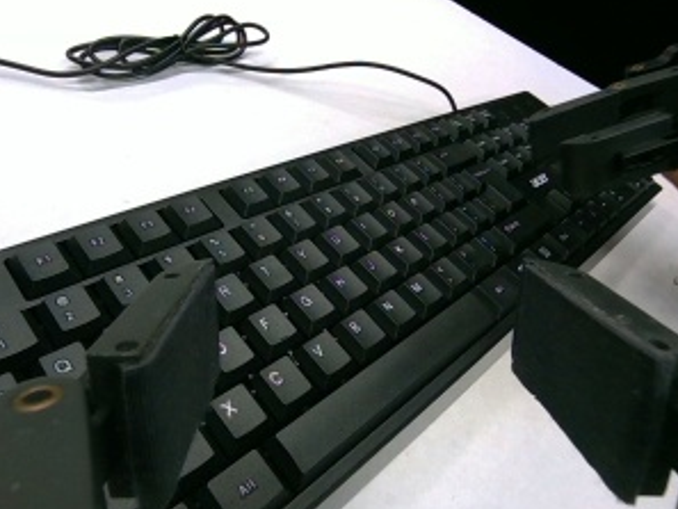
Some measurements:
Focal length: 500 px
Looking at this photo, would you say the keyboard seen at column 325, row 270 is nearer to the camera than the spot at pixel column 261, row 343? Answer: no
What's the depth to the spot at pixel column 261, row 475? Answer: about 14.0 cm
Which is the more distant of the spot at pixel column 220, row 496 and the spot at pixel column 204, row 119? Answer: the spot at pixel column 204, row 119
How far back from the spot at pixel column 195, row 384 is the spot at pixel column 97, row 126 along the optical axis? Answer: about 16.1 cm
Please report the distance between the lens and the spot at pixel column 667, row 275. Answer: about 31.4 cm
